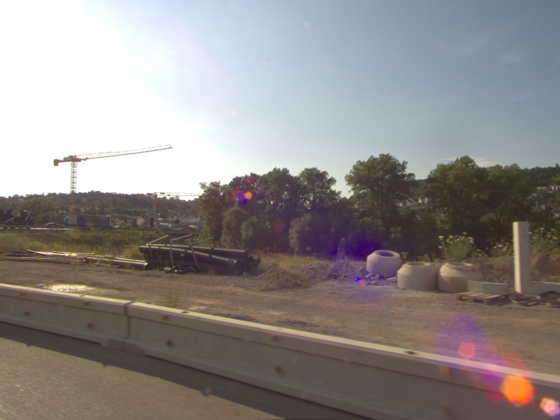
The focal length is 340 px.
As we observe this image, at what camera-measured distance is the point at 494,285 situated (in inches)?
397

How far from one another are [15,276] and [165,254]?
5.56m

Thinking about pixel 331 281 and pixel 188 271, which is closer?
pixel 331 281

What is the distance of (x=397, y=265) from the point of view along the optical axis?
12.0 metres

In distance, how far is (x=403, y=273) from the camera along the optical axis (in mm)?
10651

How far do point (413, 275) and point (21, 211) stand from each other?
93.5 metres

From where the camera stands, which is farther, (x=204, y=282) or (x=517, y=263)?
(x=204, y=282)

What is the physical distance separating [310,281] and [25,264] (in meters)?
14.6

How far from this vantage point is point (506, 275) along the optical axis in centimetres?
1025

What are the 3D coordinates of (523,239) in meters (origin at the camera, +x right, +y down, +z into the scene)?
(6.36, 0.75, 8.64)

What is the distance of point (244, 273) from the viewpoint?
1357 centimetres

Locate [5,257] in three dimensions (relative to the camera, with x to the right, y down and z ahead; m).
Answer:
(-15.56, 2.59, 20.33)

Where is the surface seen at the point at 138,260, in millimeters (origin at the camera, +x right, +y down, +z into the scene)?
(-6990, 2395, 17330)

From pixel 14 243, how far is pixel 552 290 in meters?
31.0

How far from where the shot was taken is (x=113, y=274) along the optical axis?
14.0 metres

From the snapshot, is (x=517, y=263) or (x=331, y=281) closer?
(x=517, y=263)

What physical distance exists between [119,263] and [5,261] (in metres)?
6.50

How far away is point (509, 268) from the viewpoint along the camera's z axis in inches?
411

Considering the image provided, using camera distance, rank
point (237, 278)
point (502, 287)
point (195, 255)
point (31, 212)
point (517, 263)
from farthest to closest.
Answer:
point (31, 212) → point (195, 255) → point (237, 278) → point (517, 263) → point (502, 287)

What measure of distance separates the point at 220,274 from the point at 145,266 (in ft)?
13.4

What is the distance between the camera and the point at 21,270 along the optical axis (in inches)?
571

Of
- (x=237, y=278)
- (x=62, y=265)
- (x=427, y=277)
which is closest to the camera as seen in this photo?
(x=427, y=277)

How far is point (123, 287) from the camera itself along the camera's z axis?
10737 millimetres
